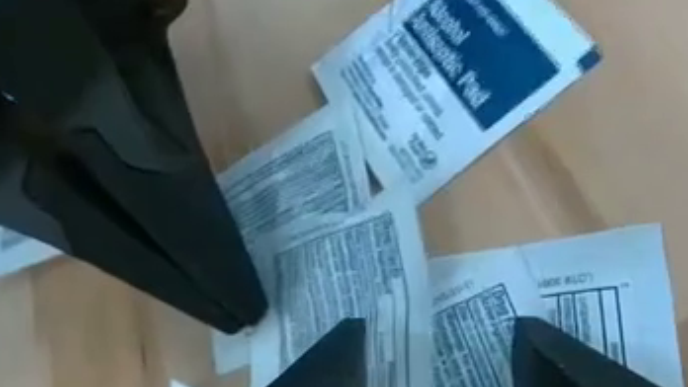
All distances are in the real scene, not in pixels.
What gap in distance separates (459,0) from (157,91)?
0.068m

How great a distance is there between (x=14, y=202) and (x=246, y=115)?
0.059m

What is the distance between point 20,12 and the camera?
11.0 cm

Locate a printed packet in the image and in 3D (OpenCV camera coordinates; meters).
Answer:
(356, 295), at (0.003, 0.021, 0.129)

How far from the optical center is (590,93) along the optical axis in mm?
118

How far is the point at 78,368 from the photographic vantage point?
170mm

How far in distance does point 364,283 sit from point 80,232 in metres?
0.056

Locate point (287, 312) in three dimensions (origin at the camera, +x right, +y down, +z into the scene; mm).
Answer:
(-12, 25, 137)

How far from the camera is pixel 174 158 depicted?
13.2 centimetres

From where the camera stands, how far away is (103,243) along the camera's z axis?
5.12 inches

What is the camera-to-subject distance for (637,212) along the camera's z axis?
0.347 feet

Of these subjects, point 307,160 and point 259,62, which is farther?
point 259,62

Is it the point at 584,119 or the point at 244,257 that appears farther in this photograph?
the point at 244,257

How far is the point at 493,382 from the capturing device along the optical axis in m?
0.108

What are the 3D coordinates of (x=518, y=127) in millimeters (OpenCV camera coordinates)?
(34, -13, 124)

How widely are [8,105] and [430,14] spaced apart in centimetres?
8.8

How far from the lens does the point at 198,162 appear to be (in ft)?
0.455

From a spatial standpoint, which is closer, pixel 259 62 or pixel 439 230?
pixel 439 230
